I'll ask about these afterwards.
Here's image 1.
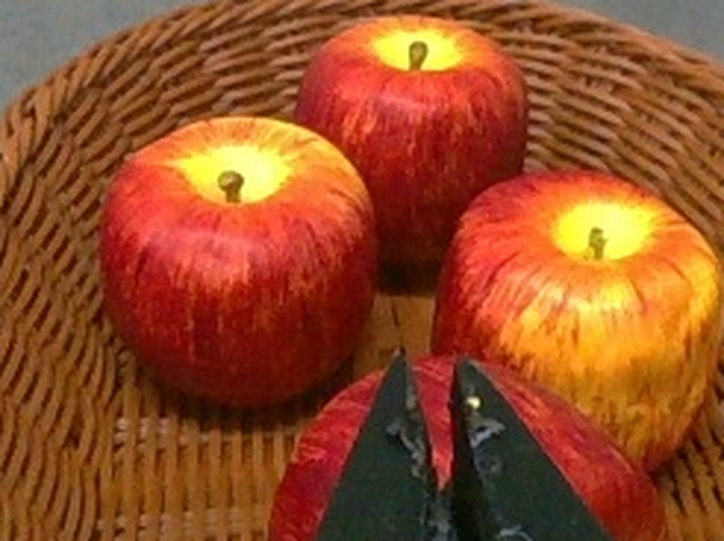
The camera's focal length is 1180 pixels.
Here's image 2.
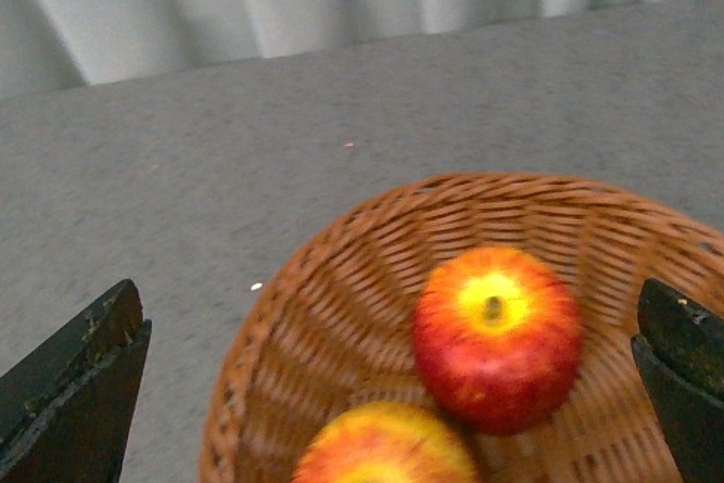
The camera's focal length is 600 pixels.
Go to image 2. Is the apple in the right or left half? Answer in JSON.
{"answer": "right"}
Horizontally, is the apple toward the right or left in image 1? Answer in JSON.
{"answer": "left"}
